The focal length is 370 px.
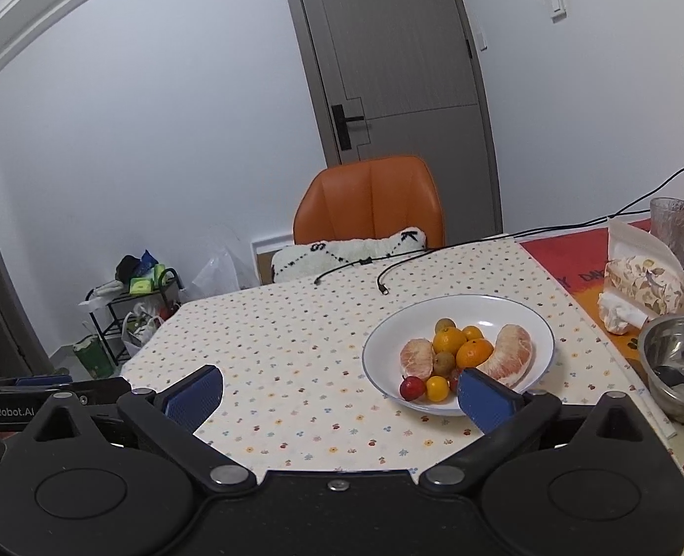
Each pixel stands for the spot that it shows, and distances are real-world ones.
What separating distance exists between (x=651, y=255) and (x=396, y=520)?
1.623ft

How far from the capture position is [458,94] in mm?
1679

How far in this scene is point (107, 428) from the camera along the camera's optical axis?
0.072m

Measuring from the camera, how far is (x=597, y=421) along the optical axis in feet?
0.213

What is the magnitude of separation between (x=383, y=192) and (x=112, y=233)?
5.806ft

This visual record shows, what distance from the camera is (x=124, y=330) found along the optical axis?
1.810 metres

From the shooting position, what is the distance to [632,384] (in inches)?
10.74

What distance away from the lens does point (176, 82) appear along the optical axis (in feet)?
5.394

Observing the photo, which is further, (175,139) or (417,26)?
(175,139)

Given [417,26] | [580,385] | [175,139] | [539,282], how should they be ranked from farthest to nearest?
[175,139] → [417,26] → [539,282] → [580,385]

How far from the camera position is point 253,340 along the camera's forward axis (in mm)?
558

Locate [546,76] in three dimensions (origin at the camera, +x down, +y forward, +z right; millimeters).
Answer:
(-738, 1049, 749)

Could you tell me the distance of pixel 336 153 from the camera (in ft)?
5.939

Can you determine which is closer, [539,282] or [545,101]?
[539,282]

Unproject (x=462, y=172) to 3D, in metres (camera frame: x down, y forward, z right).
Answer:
(-0.563, 1.842, 0.647)

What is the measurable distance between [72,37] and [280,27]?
4.569 ft

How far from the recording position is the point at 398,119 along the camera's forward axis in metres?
1.740

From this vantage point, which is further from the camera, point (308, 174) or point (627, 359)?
point (308, 174)

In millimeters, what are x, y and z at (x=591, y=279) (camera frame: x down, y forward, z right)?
(2, 485, 393)

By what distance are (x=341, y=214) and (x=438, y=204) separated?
0.325m

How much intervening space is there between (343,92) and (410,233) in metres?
1.079

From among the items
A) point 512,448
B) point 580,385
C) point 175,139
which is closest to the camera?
point 512,448

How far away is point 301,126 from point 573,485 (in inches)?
75.50
